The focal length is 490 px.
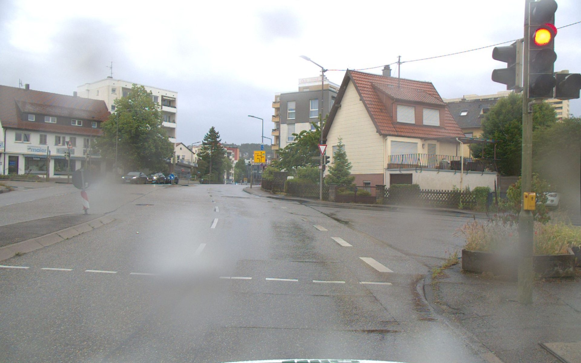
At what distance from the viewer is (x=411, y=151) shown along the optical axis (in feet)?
112

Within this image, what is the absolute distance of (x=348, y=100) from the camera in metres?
36.8

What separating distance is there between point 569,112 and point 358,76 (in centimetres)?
1405

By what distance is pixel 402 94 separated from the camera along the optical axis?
3544 centimetres

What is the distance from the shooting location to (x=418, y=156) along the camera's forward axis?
34.3m

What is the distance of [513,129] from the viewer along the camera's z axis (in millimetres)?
39463

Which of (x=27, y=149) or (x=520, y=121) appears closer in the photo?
(x=520, y=121)

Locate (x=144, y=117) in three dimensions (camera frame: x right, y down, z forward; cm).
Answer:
(-2203, -847, 7145)

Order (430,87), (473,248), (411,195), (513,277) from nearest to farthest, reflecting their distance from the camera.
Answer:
1. (513,277)
2. (473,248)
3. (411,195)
4. (430,87)

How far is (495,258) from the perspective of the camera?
7.21m

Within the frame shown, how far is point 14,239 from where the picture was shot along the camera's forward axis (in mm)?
9516

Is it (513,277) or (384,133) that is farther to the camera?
(384,133)

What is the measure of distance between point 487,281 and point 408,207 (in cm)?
1955

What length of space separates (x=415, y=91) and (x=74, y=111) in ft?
194

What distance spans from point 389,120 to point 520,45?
92.9 feet

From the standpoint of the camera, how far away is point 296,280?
23.8ft

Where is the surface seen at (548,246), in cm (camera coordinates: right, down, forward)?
(374, 95, 720)

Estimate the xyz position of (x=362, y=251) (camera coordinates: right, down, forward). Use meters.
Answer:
(1.41, 1.46, 10.28)

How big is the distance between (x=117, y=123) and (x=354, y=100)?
4795cm

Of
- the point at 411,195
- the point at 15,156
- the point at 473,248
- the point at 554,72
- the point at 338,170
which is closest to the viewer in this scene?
the point at 554,72

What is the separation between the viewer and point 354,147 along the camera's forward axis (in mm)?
36029

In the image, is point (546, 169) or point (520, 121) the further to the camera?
point (520, 121)

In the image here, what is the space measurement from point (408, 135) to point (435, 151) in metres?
2.79
